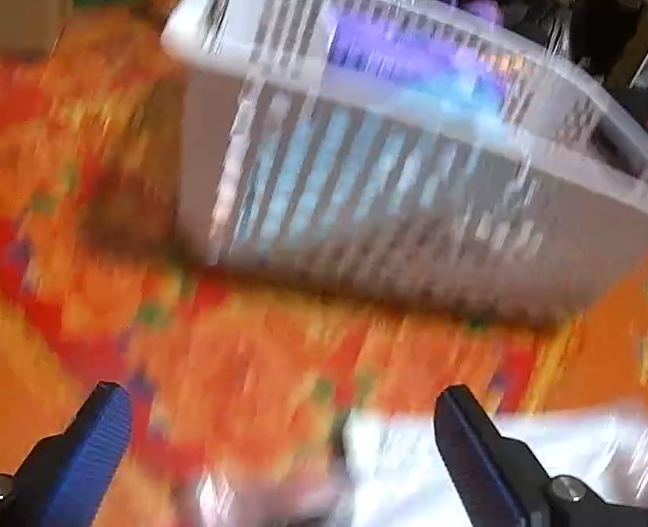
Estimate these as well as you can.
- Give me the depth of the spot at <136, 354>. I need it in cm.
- 20.4 centimetres
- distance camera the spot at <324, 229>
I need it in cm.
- 21.9 centimetres
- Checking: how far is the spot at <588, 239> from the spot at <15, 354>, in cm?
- 28.4 centimetres
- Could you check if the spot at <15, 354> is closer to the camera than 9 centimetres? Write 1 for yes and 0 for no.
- 0
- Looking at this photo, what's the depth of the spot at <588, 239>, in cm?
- 22.3 centimetres
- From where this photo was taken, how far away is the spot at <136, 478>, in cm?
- 16.6 centimetres
